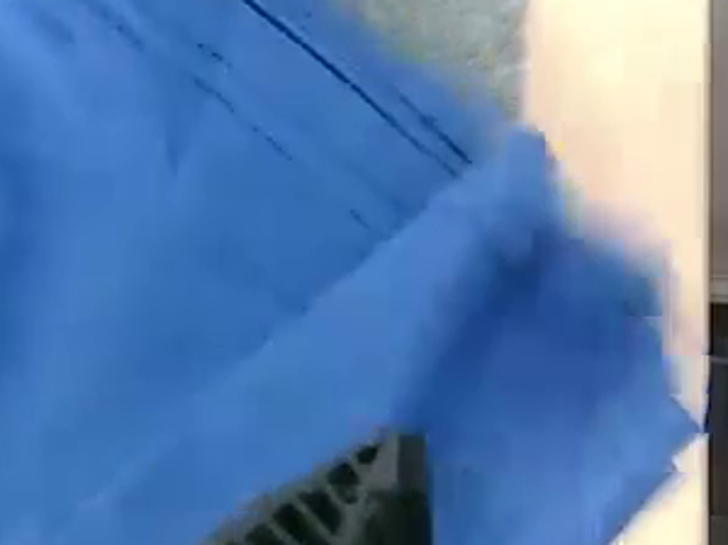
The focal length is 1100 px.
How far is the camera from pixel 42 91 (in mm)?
240

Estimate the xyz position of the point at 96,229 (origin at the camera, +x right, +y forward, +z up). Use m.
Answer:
(-0.055, 0.236, 0.009)

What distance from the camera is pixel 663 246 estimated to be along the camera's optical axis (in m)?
0.216

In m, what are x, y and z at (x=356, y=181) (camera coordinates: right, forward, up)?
(-0.001, 0.227, 0.019)

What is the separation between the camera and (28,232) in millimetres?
238

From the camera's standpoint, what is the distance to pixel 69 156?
0.784ft

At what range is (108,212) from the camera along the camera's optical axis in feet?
0.776

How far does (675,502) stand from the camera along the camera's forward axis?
0.203 meters

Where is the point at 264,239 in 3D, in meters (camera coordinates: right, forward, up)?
(-0.020, 0.230, 0.007)

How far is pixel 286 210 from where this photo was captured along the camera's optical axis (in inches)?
9.06

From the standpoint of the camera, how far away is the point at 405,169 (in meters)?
0.225

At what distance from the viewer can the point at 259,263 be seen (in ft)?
0.754
